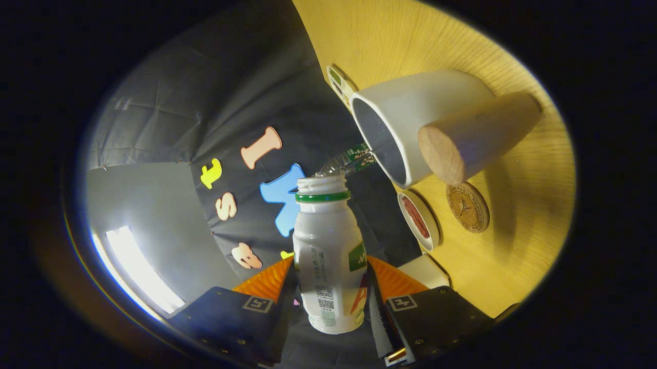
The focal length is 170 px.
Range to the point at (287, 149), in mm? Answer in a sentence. Looking through the camera, the point at (287, 149) is about 777 millimeters away.
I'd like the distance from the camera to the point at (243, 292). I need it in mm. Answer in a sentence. Looking through the camera, the point at (243, 292) is about 70 millimeters away.
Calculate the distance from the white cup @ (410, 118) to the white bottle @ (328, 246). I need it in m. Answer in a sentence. The direct distance between the white cup @ (410, 118) and the white bottle @ (328, 246) works out to 0.098 meters.
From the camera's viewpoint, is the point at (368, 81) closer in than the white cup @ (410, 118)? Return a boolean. false
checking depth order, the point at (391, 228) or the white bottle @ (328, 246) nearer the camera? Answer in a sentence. Depth-wise, of the point at (391, 228) and the white bottle @ (328, 246), the nearer is the white bottle @ (328, 246).
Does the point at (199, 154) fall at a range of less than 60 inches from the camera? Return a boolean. true
